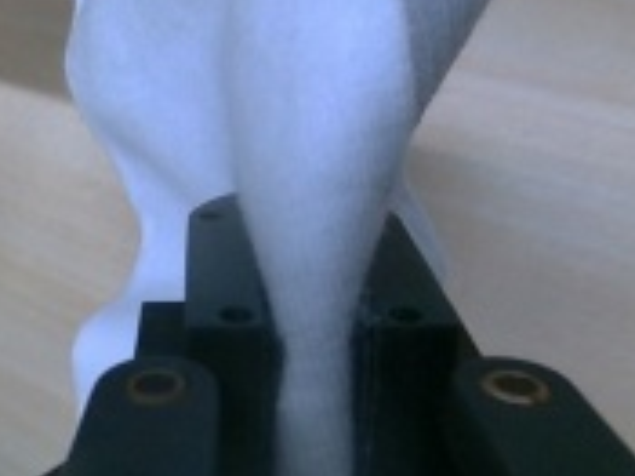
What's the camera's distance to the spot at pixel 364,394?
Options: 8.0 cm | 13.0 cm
8.0 cm
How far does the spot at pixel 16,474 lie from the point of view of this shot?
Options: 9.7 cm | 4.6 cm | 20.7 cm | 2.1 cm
20.7 cm
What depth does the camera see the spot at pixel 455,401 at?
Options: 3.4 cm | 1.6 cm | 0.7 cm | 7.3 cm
7.3 cm
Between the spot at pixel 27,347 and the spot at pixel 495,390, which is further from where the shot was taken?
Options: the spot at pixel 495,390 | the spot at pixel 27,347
the spot at pixel 27,347
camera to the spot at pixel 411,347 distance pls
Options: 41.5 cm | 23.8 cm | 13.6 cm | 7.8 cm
7.8 cm
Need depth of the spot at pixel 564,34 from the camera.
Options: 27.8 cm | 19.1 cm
19.1 cm
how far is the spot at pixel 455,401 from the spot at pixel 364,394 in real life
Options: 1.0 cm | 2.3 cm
1.0 cm
